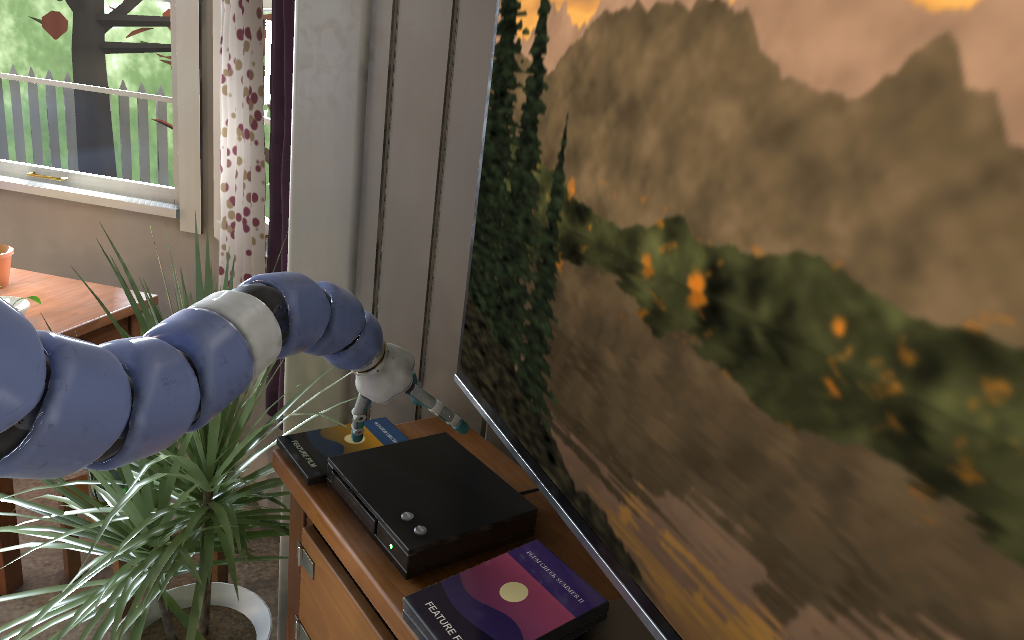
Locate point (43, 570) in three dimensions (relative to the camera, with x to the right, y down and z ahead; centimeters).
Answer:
(-120.0, 64.1, 182.8)

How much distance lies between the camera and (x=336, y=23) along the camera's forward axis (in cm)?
117.1

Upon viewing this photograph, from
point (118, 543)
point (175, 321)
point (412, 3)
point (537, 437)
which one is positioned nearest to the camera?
point (175, 321)

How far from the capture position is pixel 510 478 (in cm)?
111.7

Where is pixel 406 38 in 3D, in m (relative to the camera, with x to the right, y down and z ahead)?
(-0.173, -0.461, 1.169)

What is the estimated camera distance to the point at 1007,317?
378 mm

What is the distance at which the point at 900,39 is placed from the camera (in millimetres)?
433

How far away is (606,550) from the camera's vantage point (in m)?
0.756

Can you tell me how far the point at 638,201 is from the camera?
69.2cm

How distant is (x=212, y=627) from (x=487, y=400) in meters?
0.798

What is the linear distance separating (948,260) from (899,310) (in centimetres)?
4.2

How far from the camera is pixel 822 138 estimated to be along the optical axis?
19.22 inches

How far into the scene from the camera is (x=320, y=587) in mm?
1014

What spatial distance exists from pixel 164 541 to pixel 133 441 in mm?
849

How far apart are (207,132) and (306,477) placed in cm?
154.8

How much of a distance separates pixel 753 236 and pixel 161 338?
51.9 cm

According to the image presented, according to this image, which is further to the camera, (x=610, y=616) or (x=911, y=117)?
(x=610, y=616)

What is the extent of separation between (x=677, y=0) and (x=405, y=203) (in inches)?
27.79

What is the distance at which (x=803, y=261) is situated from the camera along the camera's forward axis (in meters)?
0.505

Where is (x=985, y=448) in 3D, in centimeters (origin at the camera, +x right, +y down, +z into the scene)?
(25.9, 7.0, 39.0)

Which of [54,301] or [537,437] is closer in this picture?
[537,437]

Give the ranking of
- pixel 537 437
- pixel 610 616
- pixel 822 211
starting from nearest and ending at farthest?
pixel 822 211 → pixel 610 616 → pixel 537 437

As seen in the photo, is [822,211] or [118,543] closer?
[822,211]
